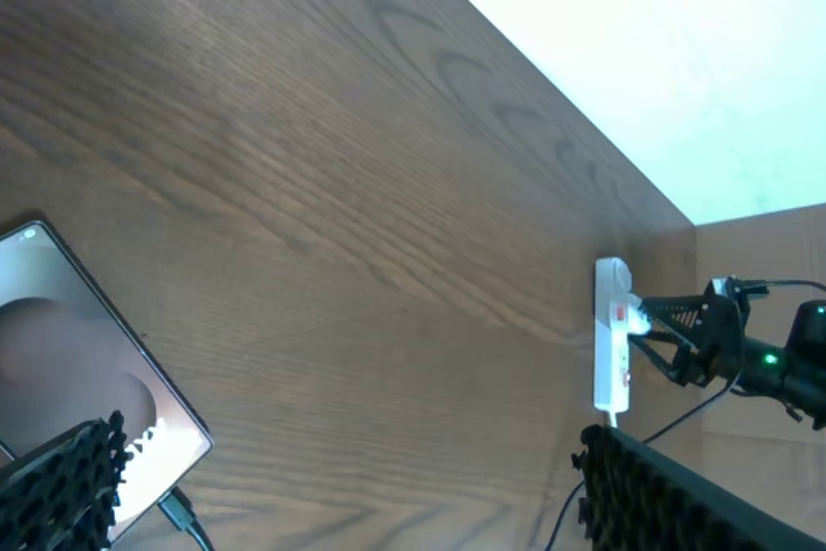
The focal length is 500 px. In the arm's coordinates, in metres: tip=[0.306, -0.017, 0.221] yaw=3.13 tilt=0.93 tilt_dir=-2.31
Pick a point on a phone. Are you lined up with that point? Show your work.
Phone: at (8, 322)
Spot straight below the gripper: (78, 397)
Gap right in the picture ≈ -0.035 m
Gap up in the picture ≈ 0.037 m
Picture right, in the arm's axes = (cos(yaw), sin(yaw)) = (cos(3.13), sin(3.13)) = (-1.000, 0.012)
Picture up, in the arm's axes = (-sin(yaw), cos(yaw)) = (-0.012, -1.000)
Move = gap right × picture right + gap up × picture up = -0.035 × (-1.000, 0.012) + 0.037 × (-0.012, -1.000) = (0.035, -0.037) m
Goal = tip + move = (0.306, -0.017) + (0.035, -0.037) = (0.341, -0.054) m
Distance to move = √(0.035² + (-0.037)²) = 0.051 m
Lined up (within 0.02 m)? 0.051 ≥ 0.02, so no
